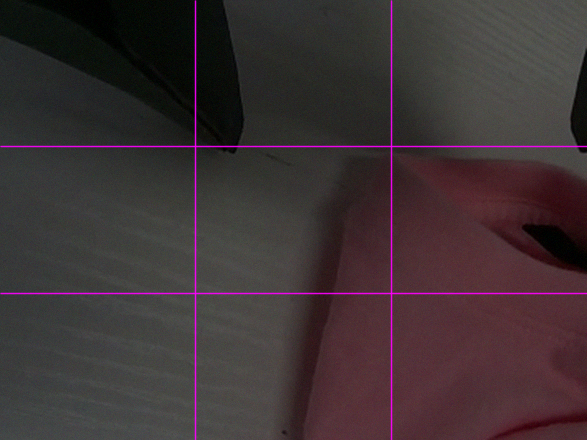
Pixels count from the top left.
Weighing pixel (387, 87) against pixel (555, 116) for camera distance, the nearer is pixel (387, 87).
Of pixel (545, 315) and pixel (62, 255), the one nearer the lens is pixel (62, 255).
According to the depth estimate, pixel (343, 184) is 16.4 cm from the camera.
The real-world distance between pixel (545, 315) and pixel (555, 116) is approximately 9.1 cm.
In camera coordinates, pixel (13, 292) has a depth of 12.3 cm.
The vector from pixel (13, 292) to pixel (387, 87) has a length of 11.0 cm.
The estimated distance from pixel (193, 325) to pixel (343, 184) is 5.3 cm.
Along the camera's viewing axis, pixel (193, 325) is 13.6 cm out.
